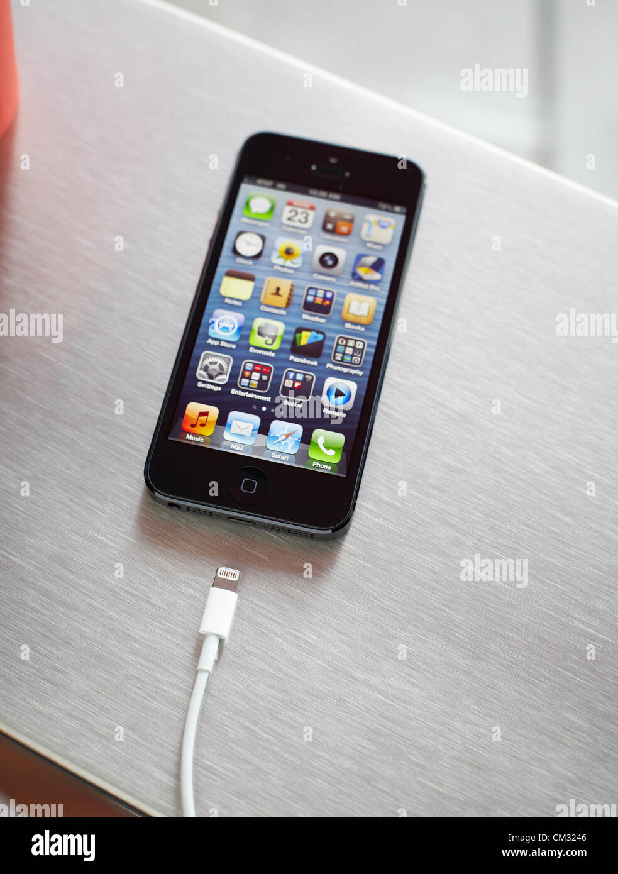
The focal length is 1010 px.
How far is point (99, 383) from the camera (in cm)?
32.6
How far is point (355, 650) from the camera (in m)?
0.296
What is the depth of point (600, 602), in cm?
30.5
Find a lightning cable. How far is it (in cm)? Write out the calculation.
Pixel: (205, 669)
Opposite edges: (183, 815), (227, 567)
Apparent size = √((227 - 183)² + (815 - 567)²) = 252 px
Actual size ≈ 7.3 cm
Depth = focal length × actual size / apparent size = 1010 × 7.3 / 252 = 29.3 cm
